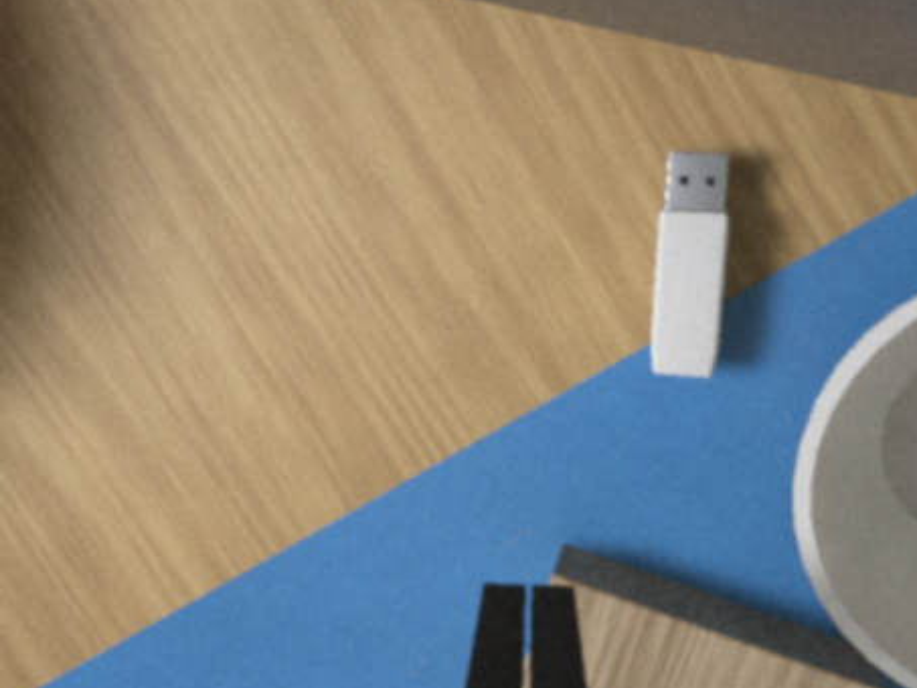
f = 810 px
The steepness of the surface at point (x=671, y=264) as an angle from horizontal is 2°.
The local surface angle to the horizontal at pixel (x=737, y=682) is 0°.
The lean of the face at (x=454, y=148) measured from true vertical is 90°.
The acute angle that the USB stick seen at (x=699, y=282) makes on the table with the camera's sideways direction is 89°.
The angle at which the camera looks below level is 70°.
